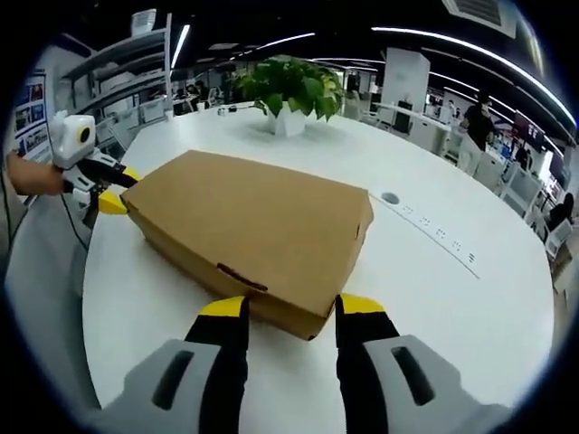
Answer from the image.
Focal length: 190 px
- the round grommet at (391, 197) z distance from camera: 14.1 inches
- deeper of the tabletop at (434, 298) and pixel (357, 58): pixel (357, 58)
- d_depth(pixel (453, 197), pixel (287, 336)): 8.4 inches
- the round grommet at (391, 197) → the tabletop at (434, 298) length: 9.1 inches
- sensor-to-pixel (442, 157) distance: 82.0 inches
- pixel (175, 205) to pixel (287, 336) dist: 7.0 inches
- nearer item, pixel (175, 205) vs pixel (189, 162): pixel (175, 205)
